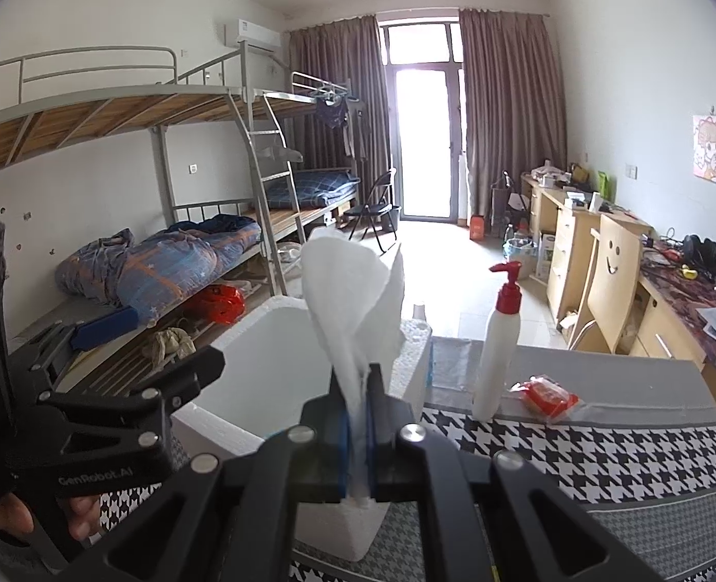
Between the white paper towel @ x=349, y=295 and the pump bottle @ x=498, y=352, which is nearer the lens?
Answer: white paper towel
Say which is nearer to the lens: the red packet @ x=550, y=395 or the checked cloth @ x=585, y=455.
Answer: checked cloth
The point at x=572, y=240 — depth? Use centimeters. Just the number.
Answer: 141.9
Tell me the distance from the viewpoint to the point at x=341, y=269. Use centimeters. Just the number.
Answer: 14.3
In this picture, how far from the camera is the point at x=350, y=158? Use centimeters. Just the number.
Answer: 346.4
I'd like the distance from the camera to the point at x=550, y=306. Use centimeters. Just the number.
Answer: 188.3
Tell me whether the point at x=328, y=112 is closer to the camera than the point at x=238, y=401.
Answer: no
Can you measure the point at x=328, y=112 to the red packet @ x=550, y=395? Use centimeters. Just the number.
Answer: 292.7
